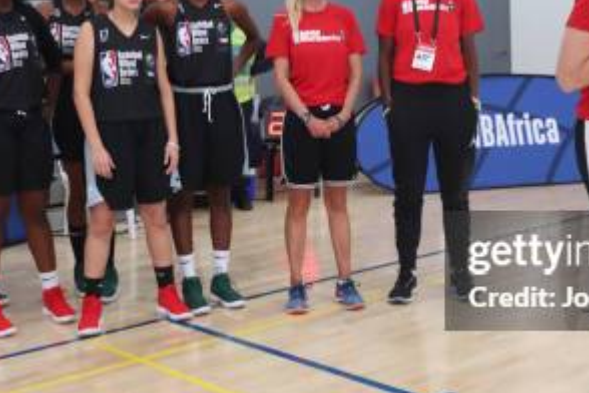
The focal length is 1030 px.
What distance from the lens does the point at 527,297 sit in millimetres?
5076

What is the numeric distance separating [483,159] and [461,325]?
13.1 ft

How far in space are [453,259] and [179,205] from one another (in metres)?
1.34

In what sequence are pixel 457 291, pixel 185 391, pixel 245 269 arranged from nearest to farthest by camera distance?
1. pixel 185 391
2. pixel 457 291
3. pixel 245 269

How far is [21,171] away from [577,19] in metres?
2.89

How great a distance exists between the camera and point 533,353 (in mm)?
4164

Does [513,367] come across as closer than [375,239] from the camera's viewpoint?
Yes

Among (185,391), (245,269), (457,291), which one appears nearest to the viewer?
(185,391)

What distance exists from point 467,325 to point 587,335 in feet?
1.71

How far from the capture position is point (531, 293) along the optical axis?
16.9 ft

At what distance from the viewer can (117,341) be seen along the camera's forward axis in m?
4.64

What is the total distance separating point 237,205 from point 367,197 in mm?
1047

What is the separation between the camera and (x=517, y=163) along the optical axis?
27.8 ft

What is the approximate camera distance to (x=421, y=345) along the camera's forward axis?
4352mm

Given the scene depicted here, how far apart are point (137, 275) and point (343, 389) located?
2.31m

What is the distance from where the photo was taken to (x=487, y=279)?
530 cm

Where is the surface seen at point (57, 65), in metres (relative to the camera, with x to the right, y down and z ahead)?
(-1.14, -0.63, 4.97)

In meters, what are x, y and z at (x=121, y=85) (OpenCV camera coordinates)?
(-0.76, -0.49, 4.53)

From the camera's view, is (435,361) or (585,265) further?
(585,265)

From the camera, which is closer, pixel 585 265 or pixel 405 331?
pixel 405 331

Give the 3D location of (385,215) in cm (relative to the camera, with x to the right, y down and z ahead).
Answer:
(65, 13, 739)

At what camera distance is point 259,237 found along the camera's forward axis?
22.5 feet

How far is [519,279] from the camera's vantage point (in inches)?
214
